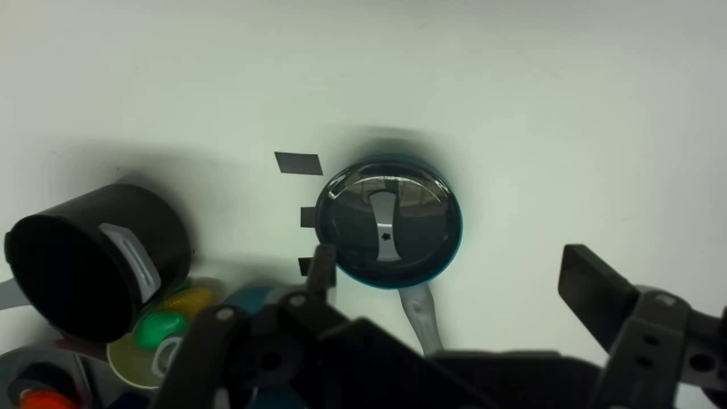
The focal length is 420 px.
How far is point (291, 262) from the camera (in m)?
0.383
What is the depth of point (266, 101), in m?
0.330
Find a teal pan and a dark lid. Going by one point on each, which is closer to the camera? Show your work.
Teal pan: pixel (420, 317), depth ≈ 35.8 cm
Dark lid: pixel (363, 238), depth ≈ 32.3 cm
Compare the depths: 32.3 < 35.8
Answer: dark lid
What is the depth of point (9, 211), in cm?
40.1
